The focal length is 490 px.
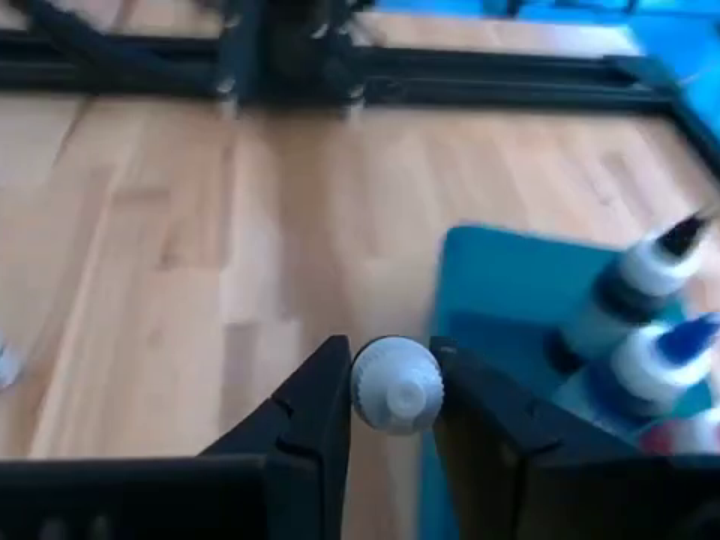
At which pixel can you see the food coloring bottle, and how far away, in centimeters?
(395, 384), 8.6 centimeters

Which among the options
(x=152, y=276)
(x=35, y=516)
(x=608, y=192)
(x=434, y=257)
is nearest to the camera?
(x=35, y=516)

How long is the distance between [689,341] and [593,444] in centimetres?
14.4

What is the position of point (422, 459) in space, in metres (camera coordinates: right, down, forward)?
(0.031, 0.095, 0.243)

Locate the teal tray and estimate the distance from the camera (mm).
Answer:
(510,285), 286 mm

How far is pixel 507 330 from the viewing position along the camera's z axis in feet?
0.975

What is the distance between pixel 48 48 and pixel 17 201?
6.23 inches

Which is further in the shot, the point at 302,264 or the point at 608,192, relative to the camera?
the point at 608,192

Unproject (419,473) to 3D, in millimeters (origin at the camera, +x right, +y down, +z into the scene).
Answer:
(29, 100, 240)

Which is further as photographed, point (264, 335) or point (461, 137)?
point (461, 137)

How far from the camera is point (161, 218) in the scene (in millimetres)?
314

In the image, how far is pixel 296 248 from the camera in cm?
31.4

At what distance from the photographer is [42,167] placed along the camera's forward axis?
12.87 inches

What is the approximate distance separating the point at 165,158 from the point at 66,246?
9.5 centimetres

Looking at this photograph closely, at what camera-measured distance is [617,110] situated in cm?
46.1

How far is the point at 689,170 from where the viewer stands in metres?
0.418

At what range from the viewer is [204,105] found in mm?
388

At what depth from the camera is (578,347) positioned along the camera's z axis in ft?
0.870

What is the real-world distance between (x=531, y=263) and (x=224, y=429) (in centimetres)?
18.5
